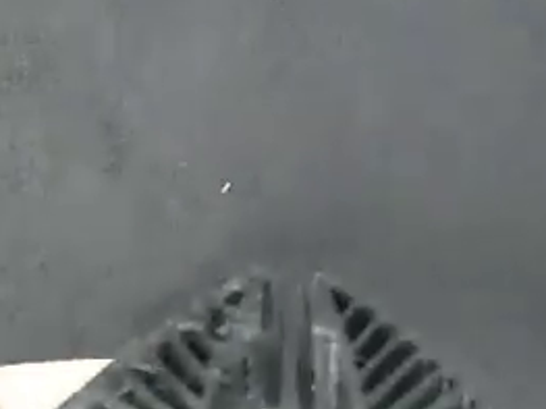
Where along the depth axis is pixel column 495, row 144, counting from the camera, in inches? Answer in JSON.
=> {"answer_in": 8.0}
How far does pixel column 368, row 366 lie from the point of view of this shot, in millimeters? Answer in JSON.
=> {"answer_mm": 112}
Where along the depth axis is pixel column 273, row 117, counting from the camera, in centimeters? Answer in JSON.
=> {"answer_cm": 20.8}
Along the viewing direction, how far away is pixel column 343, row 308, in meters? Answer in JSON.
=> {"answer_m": 0.127}
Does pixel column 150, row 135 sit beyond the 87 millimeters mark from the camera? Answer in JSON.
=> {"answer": true}
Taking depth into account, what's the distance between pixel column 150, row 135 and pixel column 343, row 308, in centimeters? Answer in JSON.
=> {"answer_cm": 9.9}
